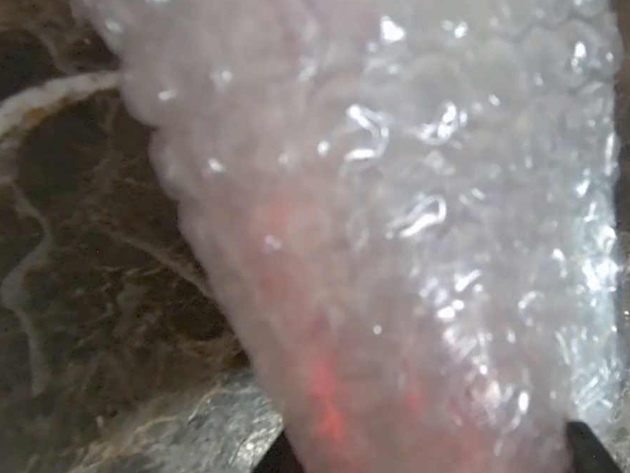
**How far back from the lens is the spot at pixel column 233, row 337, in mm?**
130 mm

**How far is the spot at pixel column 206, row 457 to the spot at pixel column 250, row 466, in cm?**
1.1 cm

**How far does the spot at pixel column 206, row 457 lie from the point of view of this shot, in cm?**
13.5 cm

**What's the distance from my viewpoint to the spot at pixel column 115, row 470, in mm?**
131 mm

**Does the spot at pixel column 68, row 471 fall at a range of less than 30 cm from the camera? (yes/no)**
Yes

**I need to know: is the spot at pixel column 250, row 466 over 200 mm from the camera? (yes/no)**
No

